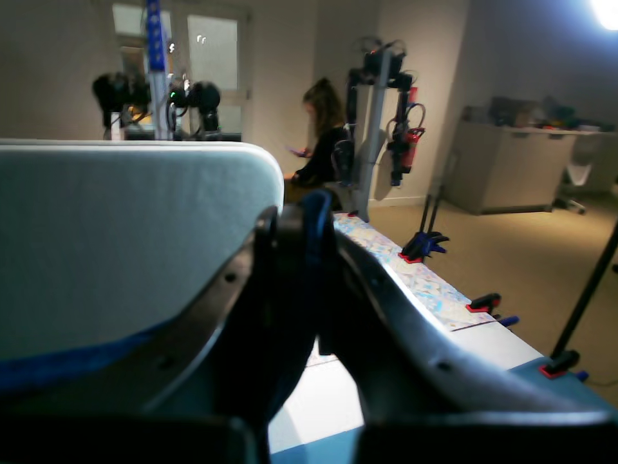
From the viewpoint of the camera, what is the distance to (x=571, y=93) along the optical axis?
3.362 meters

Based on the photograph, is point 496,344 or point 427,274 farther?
point 427,274

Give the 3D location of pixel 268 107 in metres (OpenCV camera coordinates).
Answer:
(-0.310, -0.940, 2.677)

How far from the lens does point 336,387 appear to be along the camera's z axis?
0.664 metres

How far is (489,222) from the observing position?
308.2cm

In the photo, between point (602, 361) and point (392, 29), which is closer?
point (602, 361)

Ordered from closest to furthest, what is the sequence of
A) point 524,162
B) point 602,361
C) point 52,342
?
1. point 52,342
2. point 602,361
3. point 524,162

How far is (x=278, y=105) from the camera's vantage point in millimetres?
2692

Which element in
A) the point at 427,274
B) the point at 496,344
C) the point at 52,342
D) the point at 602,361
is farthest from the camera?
the point at 602,361

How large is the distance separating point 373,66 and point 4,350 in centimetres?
147.3

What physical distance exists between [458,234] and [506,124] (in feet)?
3.714

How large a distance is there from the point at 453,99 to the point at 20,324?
11.002 ft

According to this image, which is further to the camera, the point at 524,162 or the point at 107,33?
the point at 524,162

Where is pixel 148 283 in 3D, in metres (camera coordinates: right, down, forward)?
(-0.222, 0.071, 0.486)

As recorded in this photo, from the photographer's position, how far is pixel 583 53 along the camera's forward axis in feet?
10.637

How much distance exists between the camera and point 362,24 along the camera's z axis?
8.790ft

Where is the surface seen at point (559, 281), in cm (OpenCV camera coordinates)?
(160.2, 31.5, 226.6)

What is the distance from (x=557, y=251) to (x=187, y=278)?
2.971m

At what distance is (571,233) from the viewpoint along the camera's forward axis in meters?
2.991

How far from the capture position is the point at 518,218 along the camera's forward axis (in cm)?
321.2

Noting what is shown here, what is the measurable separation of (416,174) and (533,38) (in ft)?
4.995

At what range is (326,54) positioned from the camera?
267.3 cm

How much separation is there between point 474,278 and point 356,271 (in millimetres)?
2364
